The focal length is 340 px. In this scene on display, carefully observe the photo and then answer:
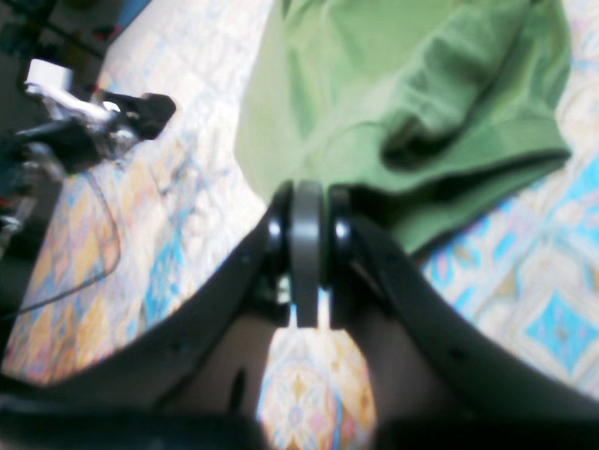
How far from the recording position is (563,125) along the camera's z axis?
0.209 metres

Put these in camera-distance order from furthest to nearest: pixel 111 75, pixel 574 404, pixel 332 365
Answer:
pixel 111 75
pixel 332 365
pixel 574 404

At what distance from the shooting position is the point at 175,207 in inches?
19.56

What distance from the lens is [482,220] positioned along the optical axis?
224 mm

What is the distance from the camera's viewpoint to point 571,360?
0.175 m

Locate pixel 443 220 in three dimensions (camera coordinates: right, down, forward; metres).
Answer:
(0.092, -0.003, 0.212)

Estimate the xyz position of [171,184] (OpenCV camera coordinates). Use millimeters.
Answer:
(-192, -61, 528)

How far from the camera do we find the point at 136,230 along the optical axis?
0.553m

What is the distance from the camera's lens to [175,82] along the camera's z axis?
25.39 inches

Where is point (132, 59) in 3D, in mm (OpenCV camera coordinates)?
(-411, -410, 864)

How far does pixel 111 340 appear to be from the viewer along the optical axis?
496 millimetres

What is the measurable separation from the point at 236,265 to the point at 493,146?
17.8 centimetres

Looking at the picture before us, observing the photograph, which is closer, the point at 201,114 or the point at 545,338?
the point at 545,338

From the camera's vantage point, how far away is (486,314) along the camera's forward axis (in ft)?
0.679

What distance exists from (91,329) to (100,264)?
0.113 metres

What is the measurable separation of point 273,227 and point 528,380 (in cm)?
6.6

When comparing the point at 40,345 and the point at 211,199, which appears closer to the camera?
the point at 211,199

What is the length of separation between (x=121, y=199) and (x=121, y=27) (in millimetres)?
699

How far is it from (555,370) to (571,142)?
0.137 m

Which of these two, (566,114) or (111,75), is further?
(111,75)

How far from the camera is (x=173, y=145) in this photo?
56.5 centimetres

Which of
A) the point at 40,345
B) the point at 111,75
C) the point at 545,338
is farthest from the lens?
the point at 111,75
